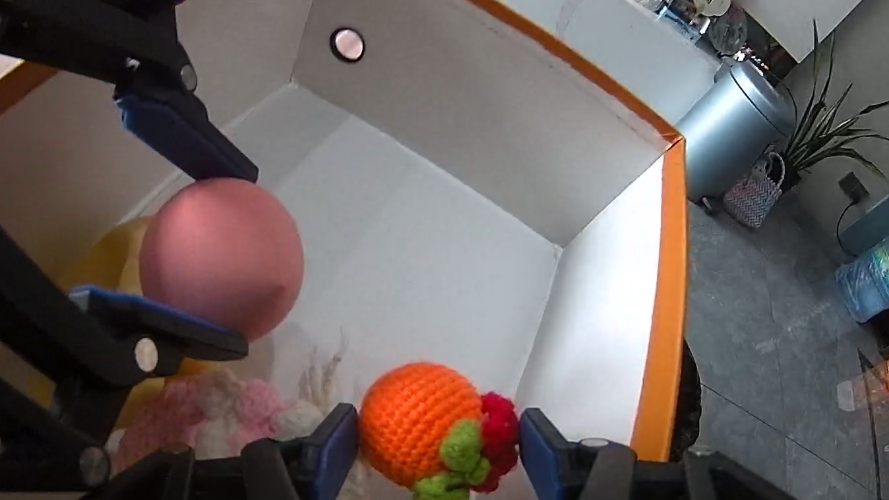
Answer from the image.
If you rotated the image a full 360 degrees, which side of the pink sponge would the crochet orange at (x=410, y=409) be on, left or right? Right.
Rotate the picture 90 degrees clockwise. Does the pink sponge end up below or above the crochet orange at (x=410, y=409)? Above.
If rows were numbered upward starting from the bottom edge, which of the crochet orange at (x=410, y=409) or the pink sponge would be in a higher-numbered row? The pink sponge.
